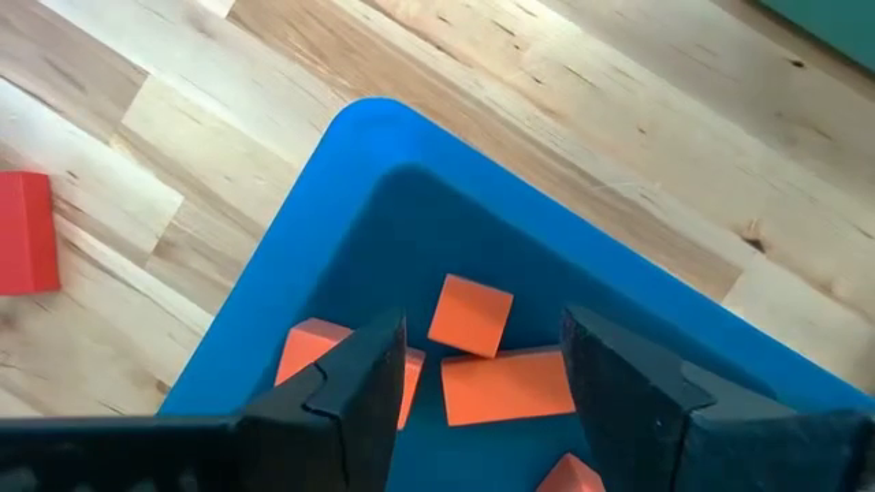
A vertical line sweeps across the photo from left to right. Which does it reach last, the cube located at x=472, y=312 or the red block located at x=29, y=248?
the cube
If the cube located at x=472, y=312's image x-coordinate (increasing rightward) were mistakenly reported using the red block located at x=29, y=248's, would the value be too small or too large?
too small
